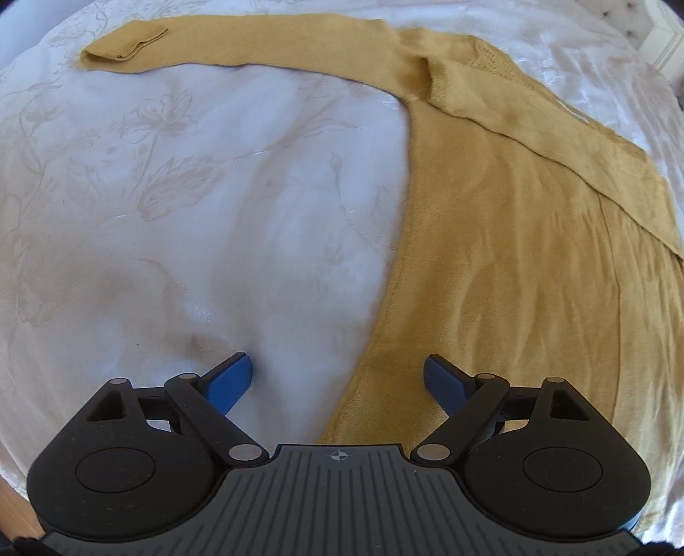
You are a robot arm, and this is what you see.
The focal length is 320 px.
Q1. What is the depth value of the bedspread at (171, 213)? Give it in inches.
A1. 6.5 in.

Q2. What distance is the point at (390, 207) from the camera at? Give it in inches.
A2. 7.4 in.

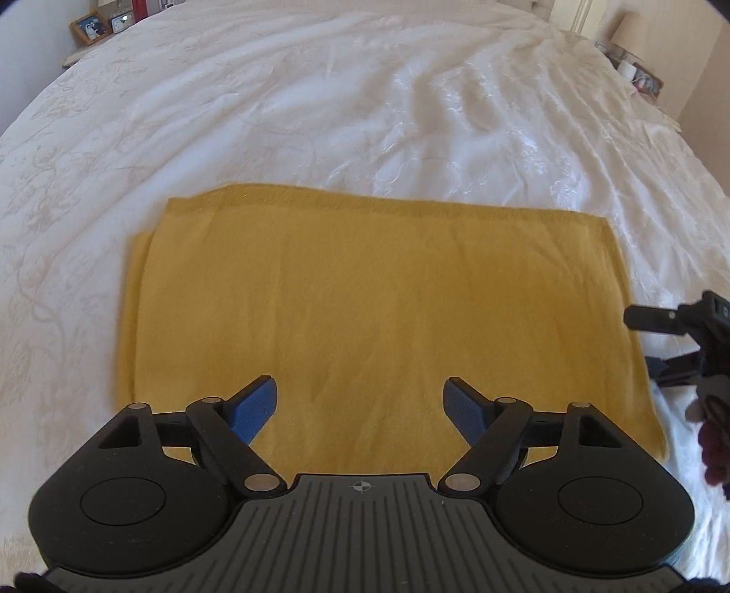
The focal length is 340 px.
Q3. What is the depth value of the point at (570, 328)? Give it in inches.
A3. 9.1 in.

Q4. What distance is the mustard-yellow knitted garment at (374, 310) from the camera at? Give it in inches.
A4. 8.7 in.

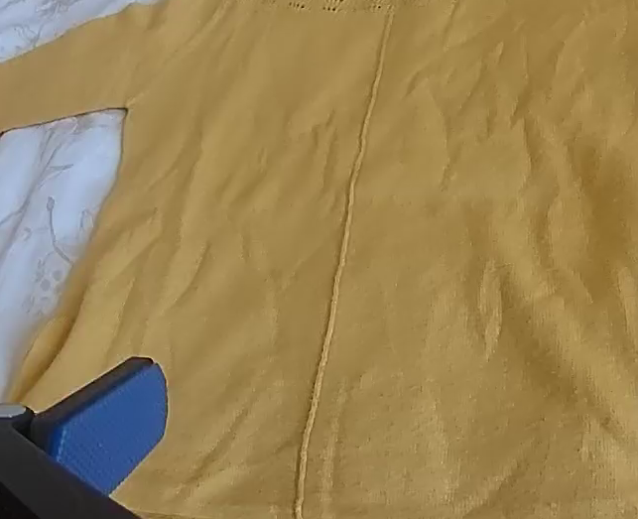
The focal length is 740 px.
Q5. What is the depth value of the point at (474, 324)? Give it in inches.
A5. 14.5 in.

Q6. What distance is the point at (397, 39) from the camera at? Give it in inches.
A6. 20.2 in.

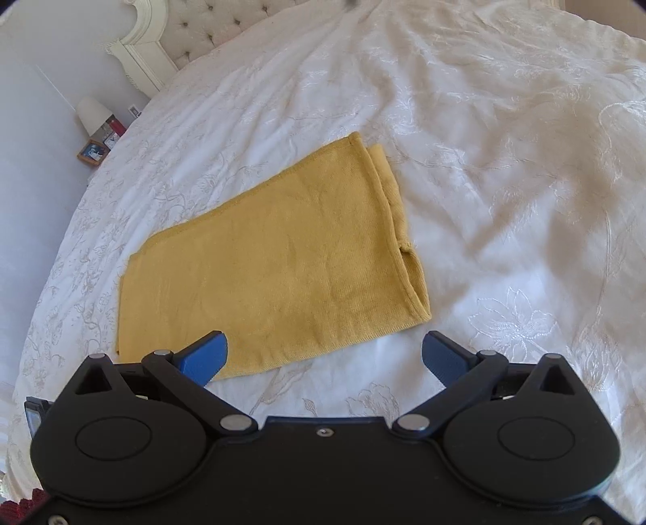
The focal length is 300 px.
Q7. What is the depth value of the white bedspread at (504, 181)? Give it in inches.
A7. 9.9 in.

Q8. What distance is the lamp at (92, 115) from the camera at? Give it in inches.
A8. 49.2 in.

